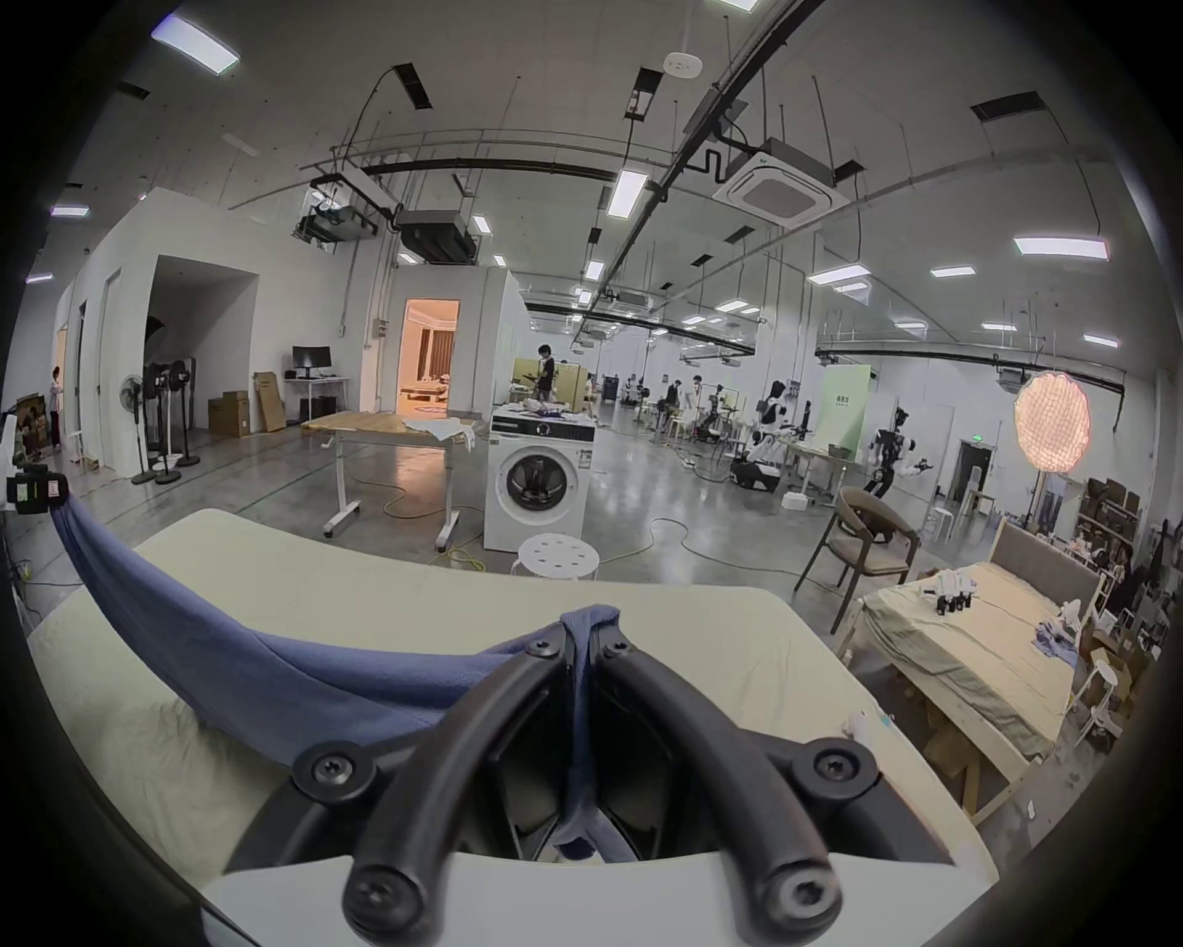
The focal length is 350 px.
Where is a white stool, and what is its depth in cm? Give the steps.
Location: (560, 557)
Edges: (518, 550), (599, 563)
Size in the image = √((599 - 518)² + (563 - 550)²) = 82 px
Physical size ≈ 31.5 cm
Depth = focal length × physical size / size in the image = 350 × 31.5 / 82 = 134.5 cm
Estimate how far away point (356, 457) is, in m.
3.431
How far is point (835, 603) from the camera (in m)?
1.894
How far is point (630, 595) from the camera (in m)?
0.872
